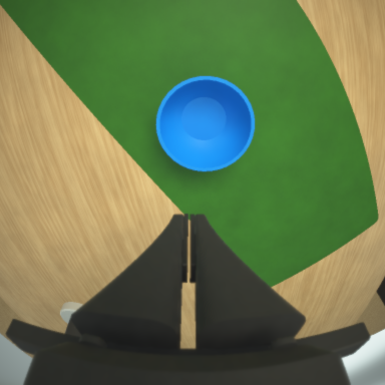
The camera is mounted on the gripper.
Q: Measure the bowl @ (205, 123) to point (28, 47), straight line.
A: Estimated: 21.1 centimetres.
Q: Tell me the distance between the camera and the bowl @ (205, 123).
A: That's 21.5 centimetres.
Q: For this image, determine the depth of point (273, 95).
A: The depth is 20.4 centimetres.
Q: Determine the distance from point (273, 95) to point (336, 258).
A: roughly 28.5 centimetres
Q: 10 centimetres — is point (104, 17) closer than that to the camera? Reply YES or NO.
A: NO.
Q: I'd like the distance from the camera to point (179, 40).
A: I'd estimate 17.9 centimetres.
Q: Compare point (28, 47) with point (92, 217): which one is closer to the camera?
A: Point (28, 47) is in front.
